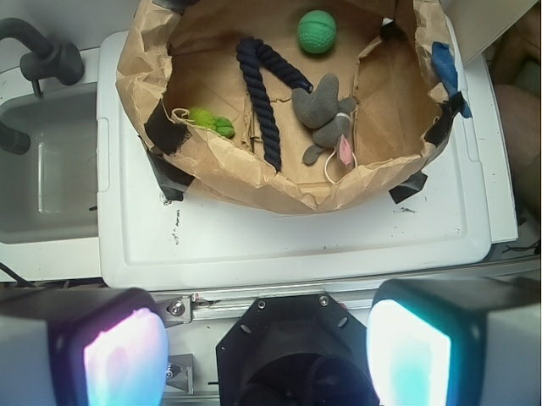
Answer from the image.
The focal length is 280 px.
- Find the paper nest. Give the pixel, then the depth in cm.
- (255, 182), 16.6 cm
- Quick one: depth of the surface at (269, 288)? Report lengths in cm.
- 27.5 cm
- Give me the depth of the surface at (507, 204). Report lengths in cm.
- 27.1 cm
